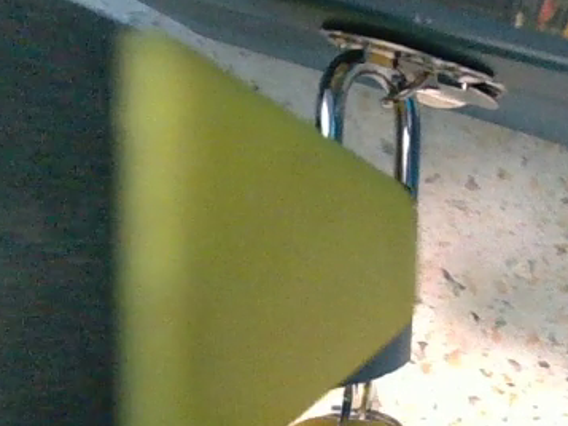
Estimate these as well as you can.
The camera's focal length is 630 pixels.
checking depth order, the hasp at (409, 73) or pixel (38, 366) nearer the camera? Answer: Pixel (38, 366) is in front.
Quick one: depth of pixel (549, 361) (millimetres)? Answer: Approximately 130 mm.
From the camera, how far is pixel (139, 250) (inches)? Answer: It's roughly 1.6 in from the lens.
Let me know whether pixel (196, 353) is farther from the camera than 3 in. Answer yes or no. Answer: no
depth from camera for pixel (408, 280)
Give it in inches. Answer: Depth: 2.8 in.
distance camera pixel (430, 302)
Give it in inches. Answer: Estimated at 5.6 in.
